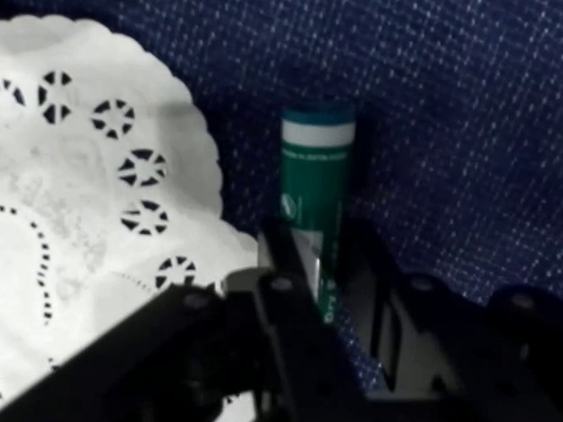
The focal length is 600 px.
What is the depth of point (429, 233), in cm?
18.3
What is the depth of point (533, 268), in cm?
18.2
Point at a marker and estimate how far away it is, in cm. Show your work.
Position in the image: (318, 127)
Opposite edges: (281, 211), (342, 212)
Apparent span = √((342 − 281)² + (212 − 211)²) = 61 px
Physical span ≈ 1.6 cm
Distance from the camera = focal length × physical span / apparent span = 600 × 1.6 / 61 = 15.7 cm
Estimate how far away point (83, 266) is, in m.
0.194
